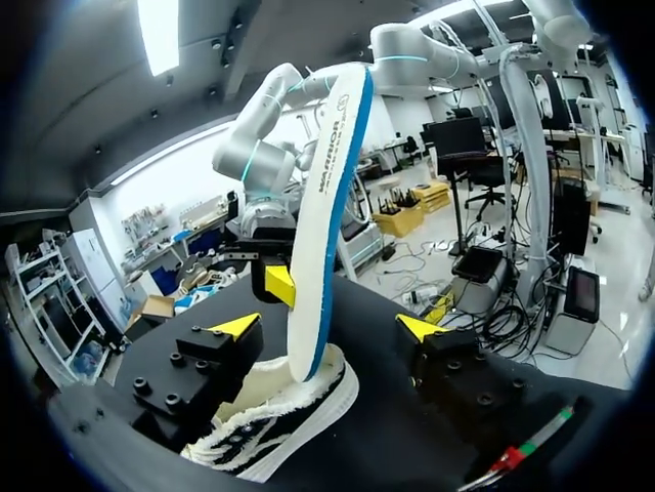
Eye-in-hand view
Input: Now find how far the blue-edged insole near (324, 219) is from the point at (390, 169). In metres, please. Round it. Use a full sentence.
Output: The point at (390, 169) and the blue-edged insole near (324, 219) sit about 6.17m from each other.
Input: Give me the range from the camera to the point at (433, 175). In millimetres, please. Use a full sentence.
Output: The depth of the point at (433, 175) is 3793mm.
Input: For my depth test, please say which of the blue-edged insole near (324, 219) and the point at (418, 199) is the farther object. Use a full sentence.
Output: Between the blue-edged insole near (324, 219) and the point at (418, 199), the more distant from the lens is the point at (418, 199).
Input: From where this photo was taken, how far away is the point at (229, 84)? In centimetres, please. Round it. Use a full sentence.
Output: In this image, the depth of the point at (229, 84) is roughly 280cm.
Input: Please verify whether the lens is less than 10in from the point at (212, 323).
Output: No.
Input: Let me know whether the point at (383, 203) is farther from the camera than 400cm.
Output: No.
